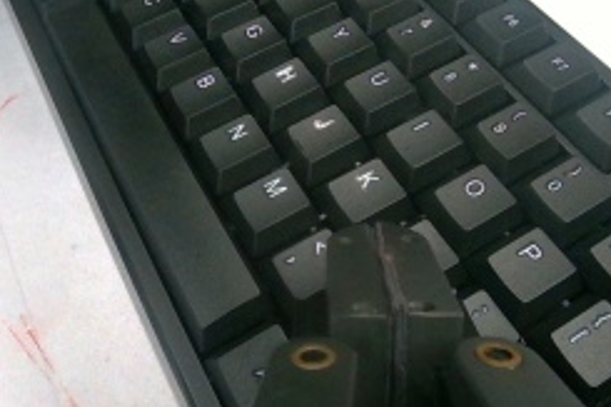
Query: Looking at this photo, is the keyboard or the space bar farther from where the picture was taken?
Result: the keyboard
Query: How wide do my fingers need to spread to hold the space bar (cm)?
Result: 1.6 cm
